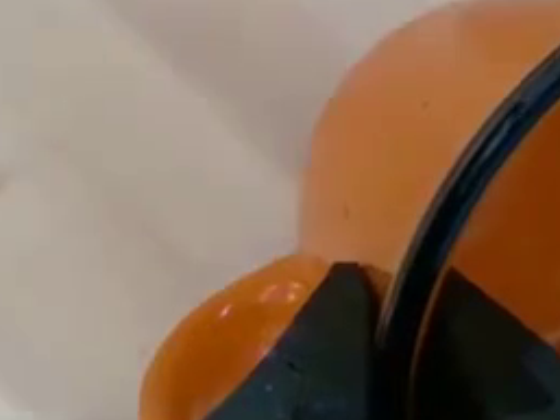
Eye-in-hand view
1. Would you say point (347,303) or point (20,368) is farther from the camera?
Point (20,368).
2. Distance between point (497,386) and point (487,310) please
1.9 cm.
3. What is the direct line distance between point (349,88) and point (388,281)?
13.9 cm.
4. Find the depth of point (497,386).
6.6 cm.
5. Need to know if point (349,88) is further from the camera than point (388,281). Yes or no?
Yes.
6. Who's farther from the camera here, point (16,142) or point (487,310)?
Point (16,142).
